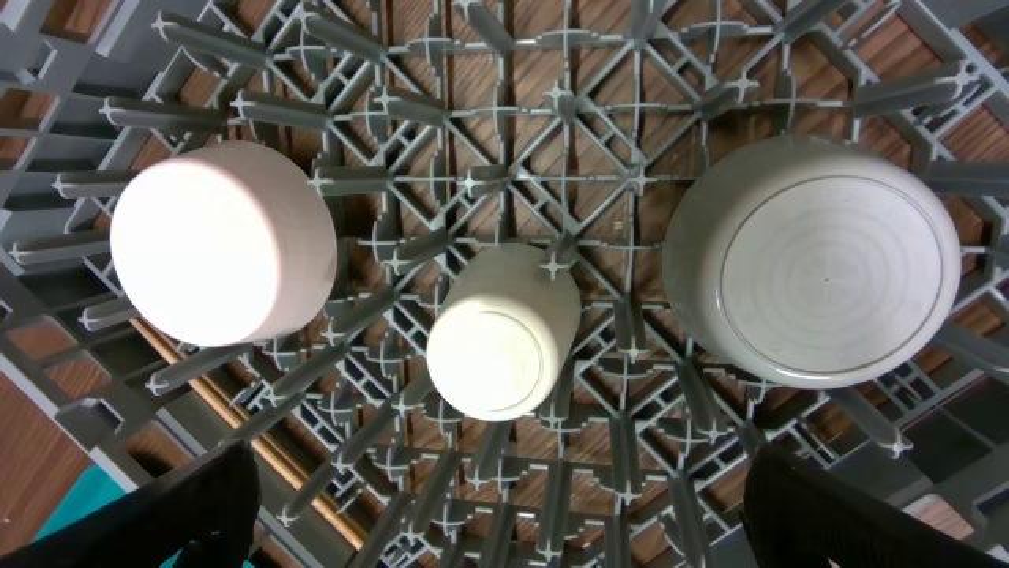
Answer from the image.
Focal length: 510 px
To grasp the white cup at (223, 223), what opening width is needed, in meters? Somewhere near 0.11 meters.
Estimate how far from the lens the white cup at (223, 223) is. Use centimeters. Its depth is about 25 centimeters.
